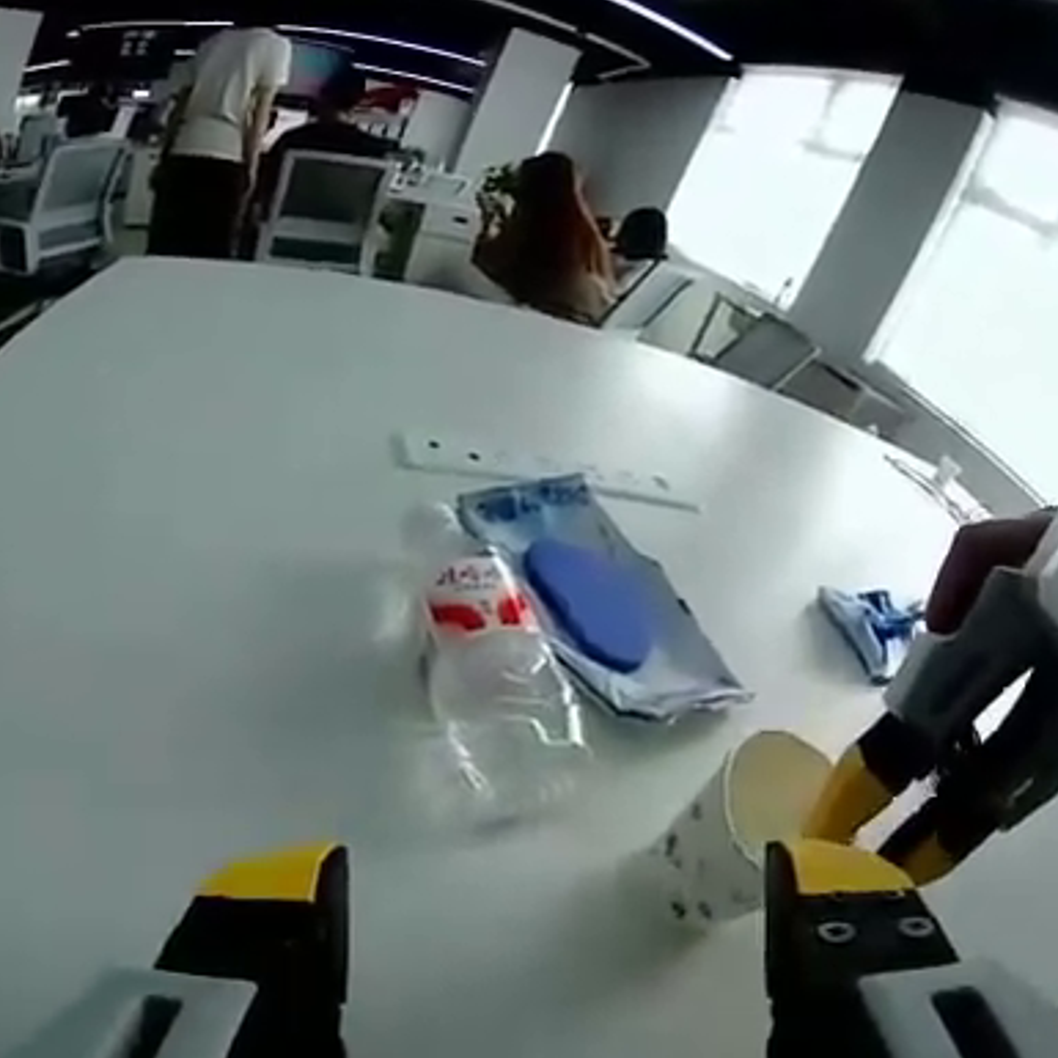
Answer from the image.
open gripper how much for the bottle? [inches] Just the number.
2.3
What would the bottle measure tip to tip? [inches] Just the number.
5.1
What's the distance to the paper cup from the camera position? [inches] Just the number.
8.4
